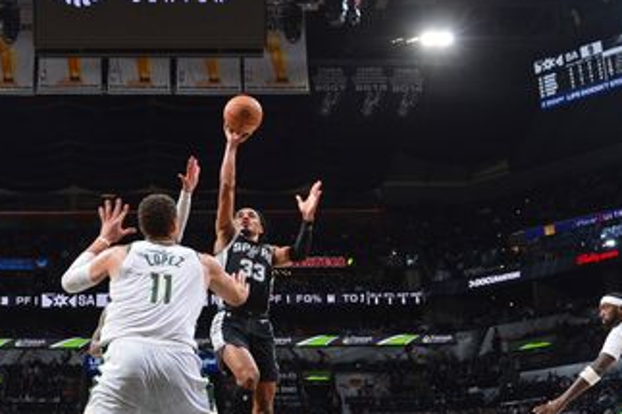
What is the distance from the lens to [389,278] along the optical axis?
37907mm

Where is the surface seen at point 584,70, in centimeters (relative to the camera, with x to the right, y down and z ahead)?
(692, -352, 2622)

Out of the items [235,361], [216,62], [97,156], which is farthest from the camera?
[97,156]

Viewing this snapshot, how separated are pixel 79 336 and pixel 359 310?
10574 mm

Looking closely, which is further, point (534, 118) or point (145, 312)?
point (534, 118)

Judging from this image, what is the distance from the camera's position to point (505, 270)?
35.2 metres

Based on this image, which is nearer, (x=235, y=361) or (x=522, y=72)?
(x=235, y=361)

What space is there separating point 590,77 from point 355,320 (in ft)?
49.6

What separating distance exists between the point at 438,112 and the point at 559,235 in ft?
21.3

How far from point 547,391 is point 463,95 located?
9425mm

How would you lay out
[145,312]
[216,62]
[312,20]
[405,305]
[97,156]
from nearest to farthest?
[145,312] < [216,62] < [312,20] < [97,156] < [405,305]

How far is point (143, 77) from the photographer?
1989 centimetres

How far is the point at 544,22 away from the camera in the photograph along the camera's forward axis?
24.8 metres

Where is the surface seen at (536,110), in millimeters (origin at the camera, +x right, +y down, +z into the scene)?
(6948, -3027, 31807)

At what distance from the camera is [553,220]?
117ft

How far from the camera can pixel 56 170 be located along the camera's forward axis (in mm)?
31064

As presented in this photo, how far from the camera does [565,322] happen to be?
111ft

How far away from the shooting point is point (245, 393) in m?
9.45

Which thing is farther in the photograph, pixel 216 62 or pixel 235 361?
pixel 216 62

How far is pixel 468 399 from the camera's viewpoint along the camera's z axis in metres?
33.8

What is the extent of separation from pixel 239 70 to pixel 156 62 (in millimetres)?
1753

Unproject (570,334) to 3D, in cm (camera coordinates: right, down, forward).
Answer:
(838, 414, 3349)

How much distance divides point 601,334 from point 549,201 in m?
5.97
